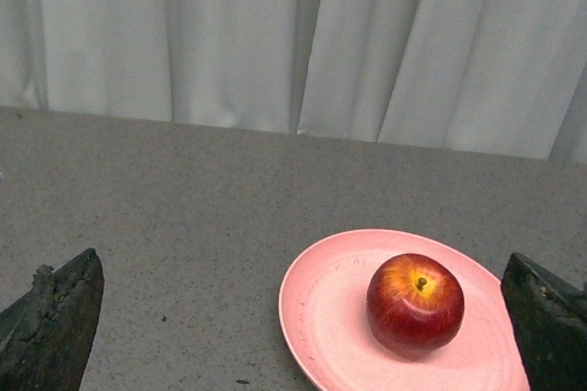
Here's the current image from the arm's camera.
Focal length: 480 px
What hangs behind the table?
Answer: A pale, whitish-grey curtain with vertical folds hangs behind it.
How much further along its pointing direction must the tool tip go to reach the level of the apple seen at (414,302)?
Answer: 20.4 centimeters
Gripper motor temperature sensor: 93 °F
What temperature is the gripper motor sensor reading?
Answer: 93 °F
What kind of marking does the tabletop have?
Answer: It is covered in small dark specks.
Need to align with the apple seen at (414,302): what's my horizontal and vertical correction?
Answer: right by 11.8 centimeters / down by 21.0 centimeters
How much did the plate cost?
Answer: I can't tell the plate's price from the photo.
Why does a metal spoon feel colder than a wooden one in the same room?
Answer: Metal conducts heat away from your hand faster than wood does.
